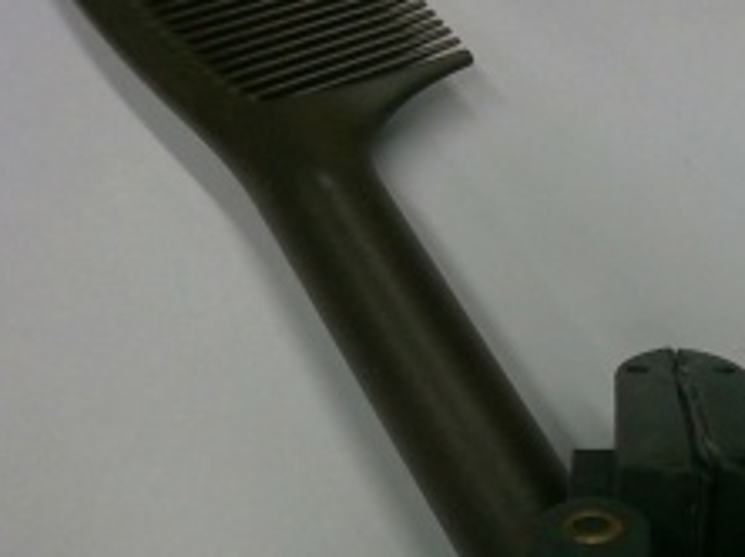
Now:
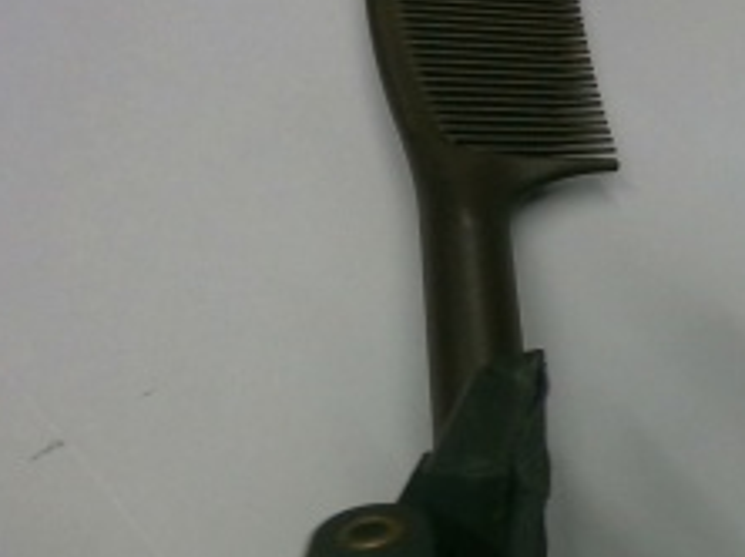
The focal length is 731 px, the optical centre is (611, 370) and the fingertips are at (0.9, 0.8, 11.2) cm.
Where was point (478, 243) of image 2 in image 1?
[350, 202]
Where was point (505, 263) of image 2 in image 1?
[392, 216]
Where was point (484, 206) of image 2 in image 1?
[337, 159]
